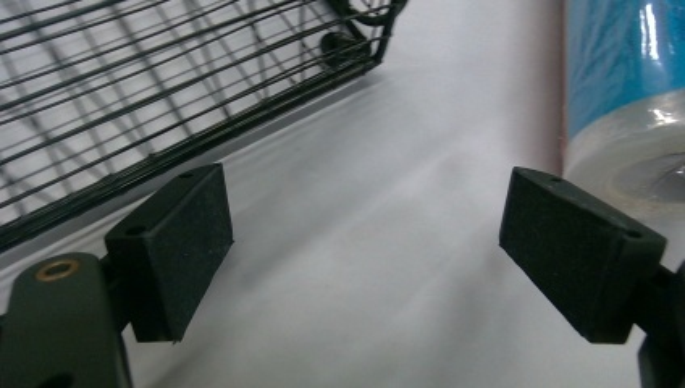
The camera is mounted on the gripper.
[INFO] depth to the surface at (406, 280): 0.111 metres.
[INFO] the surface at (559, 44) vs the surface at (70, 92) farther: The surface at (559, 44).
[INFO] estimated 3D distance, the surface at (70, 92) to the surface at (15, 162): 0.028 metres.
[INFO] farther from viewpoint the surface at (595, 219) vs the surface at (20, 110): The surface at (20, 110).
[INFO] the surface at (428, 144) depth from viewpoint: 0.129 metres.
